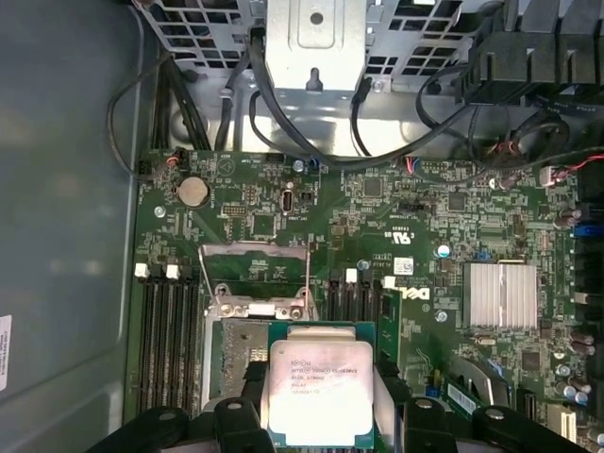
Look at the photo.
Q: Depth to pixel x=82, y=347, please.
Options: 115 millimetres | 205 millimetres
A: 205 millimetres
Q: Estimate the distance from the camera to pixel x=113, y=68.
Options: 224 millimetres | 479 millimetres
A: 224 millimetres
Q: distance from pixel x=208, y=418 to pixel x=206, y=257?
Options: 155 millimetres | 298 millimetres
A: 155 millimetres
Q: Can you see whether pixel x=424, y=226 or pixel x=208, y=418 is farther from the camera?
Options: pixel x=208, y=418 | pixel x=424, y=226
A: pixel x=424, y=226
Q: What's the camera depth reading for pixel x=128, y=61?
Options: 366 millimetres | 242 millimetres
A: 242 millimetres
Q: Can you measure pixel x=286, y=247 to pixel x=82, y=347?
Options: 133 millimetres | 79 millimetres | 223 millimetres
A: 133 millimetres
